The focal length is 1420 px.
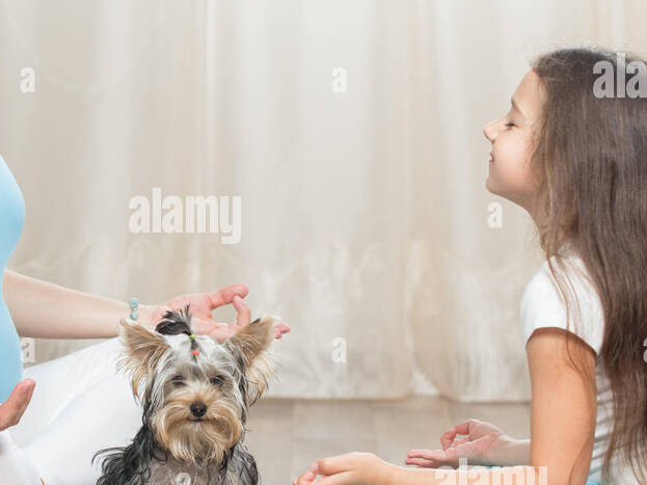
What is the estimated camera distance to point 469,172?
3.53 m

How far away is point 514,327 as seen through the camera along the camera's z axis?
3.56m

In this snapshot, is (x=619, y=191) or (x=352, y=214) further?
(x=352, y=214)

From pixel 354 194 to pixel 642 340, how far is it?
70.5 inches

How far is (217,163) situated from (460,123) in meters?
0.61

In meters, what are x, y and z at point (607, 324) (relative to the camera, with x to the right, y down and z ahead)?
(0.35, 0.10, 1.81)

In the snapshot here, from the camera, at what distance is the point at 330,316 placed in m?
3.58

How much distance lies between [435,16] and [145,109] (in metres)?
0.75

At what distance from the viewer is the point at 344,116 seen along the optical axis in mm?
3562

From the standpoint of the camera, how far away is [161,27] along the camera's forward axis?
3553mm

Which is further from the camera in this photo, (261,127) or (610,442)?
(261,127)

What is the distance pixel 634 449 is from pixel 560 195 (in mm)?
339

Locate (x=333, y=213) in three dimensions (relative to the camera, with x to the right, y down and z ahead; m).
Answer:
(0.02, -0.07, 3.58)

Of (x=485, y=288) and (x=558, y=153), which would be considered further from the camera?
(x=485, y=288)

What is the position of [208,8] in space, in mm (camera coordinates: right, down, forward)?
(-284, -577, 3506)

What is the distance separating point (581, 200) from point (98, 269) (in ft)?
6.36

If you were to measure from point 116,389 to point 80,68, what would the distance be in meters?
1.50

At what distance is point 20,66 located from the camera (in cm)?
355

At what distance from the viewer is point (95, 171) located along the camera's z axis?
3571 mm

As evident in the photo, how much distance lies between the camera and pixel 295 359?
11.6ft

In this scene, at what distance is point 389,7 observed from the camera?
3544 mm
